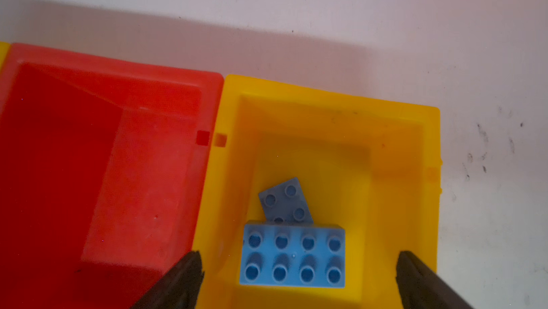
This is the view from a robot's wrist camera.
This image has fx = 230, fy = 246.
Imagine wiping the image blank with a sideways stroke beginning at the left border. Does the yellow container at pixel (359, 149) vanish ahead of the centre point? Answer in JSON. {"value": "no"}
If the photo were rotated a quarter turn counterclockwise, would the yellow container at pixel (359, 149) end up nearer the top or bottom? Answer in JSON. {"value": "top"}
